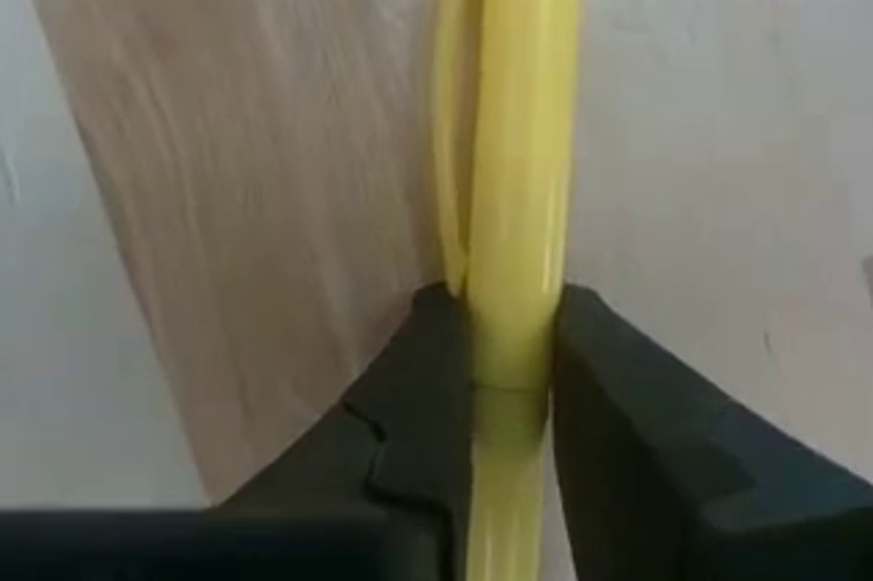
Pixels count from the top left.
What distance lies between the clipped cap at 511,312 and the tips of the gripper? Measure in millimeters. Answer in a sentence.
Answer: The clipped cap at 511,312 lies roughly 15 millimeters from the fingertips.
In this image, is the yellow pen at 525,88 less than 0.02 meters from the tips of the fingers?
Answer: no
